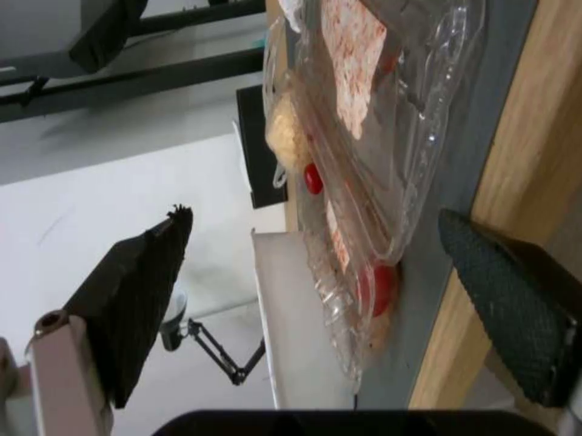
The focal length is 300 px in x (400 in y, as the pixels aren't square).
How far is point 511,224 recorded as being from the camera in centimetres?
10.4

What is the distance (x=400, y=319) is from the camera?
7.70 inches

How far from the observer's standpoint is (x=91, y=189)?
0.808 m

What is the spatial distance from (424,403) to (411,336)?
0.103 ft

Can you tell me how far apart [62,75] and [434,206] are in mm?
795

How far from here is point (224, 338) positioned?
117.8 centimetres

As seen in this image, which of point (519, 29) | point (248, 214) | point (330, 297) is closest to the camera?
point (519, 29)

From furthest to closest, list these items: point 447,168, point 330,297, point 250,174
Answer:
point 250,174 > point 330,297 > point 447,168

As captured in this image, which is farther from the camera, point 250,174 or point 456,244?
point 250,174

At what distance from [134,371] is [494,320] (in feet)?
0.351

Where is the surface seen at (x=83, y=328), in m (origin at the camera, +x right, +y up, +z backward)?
(-0.050, -0.020, -0.071)

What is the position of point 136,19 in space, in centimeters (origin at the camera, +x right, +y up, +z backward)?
(-52.6, 50.1, -100.5)

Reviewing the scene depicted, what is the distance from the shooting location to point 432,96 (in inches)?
4.54

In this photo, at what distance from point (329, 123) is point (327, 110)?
1.5cm

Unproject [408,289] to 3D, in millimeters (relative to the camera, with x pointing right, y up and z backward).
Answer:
(70, -34, -180)

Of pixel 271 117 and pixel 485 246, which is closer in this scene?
pixel 485 246

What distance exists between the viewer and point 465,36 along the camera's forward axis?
0.342ft

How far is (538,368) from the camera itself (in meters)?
0.074

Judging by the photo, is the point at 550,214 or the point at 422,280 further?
the point at 422,280

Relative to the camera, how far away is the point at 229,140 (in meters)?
0.814

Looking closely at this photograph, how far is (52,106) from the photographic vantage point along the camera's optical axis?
0.804 meters

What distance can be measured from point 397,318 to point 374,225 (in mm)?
60

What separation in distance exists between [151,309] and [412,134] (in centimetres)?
11.3
